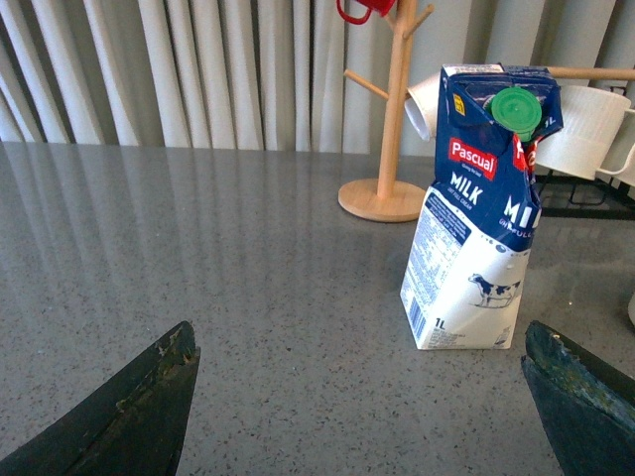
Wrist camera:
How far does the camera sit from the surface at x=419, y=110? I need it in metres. 0.477
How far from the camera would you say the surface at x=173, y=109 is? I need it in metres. 0.731
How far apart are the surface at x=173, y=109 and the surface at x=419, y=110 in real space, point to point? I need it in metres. 0.475
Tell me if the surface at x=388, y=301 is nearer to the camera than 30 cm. No.
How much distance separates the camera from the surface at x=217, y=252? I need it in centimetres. 43.1
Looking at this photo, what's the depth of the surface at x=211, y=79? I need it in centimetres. 69.2
